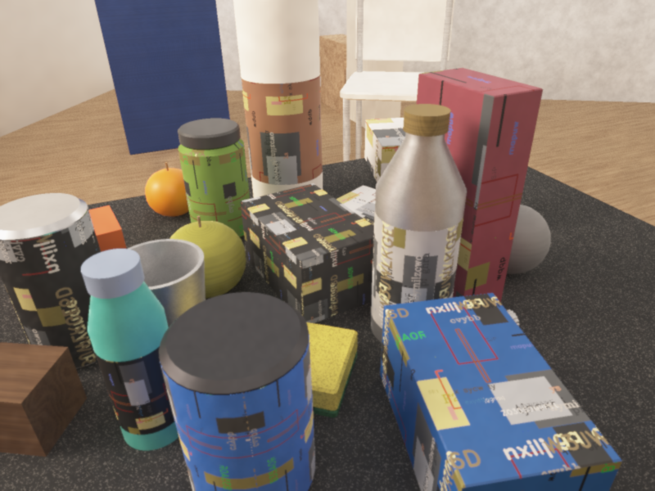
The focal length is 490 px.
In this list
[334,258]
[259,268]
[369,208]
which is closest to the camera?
[334,258]

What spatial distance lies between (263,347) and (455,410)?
106mm

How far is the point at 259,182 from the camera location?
0.59 metres

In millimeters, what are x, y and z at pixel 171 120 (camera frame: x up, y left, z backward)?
(687, 858, -2723)

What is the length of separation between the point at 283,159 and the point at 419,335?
1.030 feet

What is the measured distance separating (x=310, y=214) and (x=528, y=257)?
0.654 feet

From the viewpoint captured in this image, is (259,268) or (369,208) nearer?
(259,268)

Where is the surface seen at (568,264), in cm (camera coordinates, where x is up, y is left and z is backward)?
(-1.9, -24.0, -49.3)

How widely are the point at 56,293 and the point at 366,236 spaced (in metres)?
0.23

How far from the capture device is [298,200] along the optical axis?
47.6 cm

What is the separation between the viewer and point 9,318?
434 mm

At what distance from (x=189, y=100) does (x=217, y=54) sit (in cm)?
28.8

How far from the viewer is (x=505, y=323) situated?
31.6 centimetres

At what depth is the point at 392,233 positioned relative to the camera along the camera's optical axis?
13.52 inches

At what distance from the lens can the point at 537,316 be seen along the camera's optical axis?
1.392 feet

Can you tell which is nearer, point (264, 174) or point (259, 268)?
point (259, 268)

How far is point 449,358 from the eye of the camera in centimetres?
29.0

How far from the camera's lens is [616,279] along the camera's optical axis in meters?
0.47

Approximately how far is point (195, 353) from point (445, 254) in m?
0.19

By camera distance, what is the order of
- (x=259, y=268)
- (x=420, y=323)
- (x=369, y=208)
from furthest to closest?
(x=369, y=208) → (x=259, y=268) → (x=420, y=323)

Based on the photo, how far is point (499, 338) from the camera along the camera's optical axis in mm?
304

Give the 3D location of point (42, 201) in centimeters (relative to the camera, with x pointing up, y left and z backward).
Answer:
(3.1, 20.4, -35.4)
